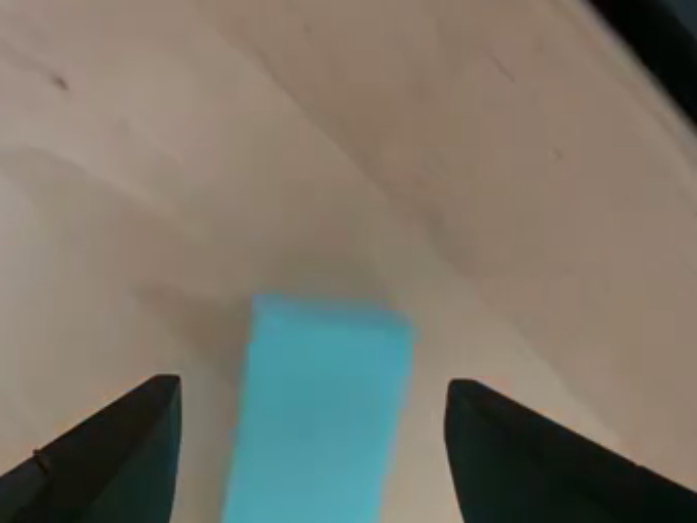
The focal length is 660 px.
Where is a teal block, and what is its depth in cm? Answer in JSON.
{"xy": [309, 454], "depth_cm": 12.7}
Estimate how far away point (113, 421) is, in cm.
8.5
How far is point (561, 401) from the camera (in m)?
0.140
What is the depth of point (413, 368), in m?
0.139
